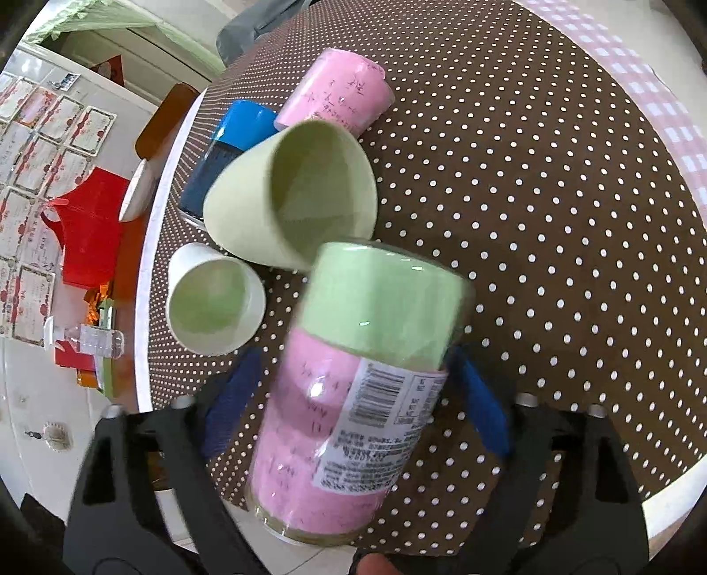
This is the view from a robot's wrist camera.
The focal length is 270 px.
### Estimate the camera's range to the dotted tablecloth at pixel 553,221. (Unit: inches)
Roughly 4.3 in.

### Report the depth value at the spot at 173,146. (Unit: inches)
Roughly 19.6 in.

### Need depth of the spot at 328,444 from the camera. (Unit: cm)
Roughly 7.8 cm.

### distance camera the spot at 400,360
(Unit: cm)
Roughly 7.8 cm.

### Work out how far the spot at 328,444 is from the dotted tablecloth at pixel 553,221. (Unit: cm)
Roughly 14.0 cm.

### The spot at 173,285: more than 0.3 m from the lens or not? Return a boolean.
False

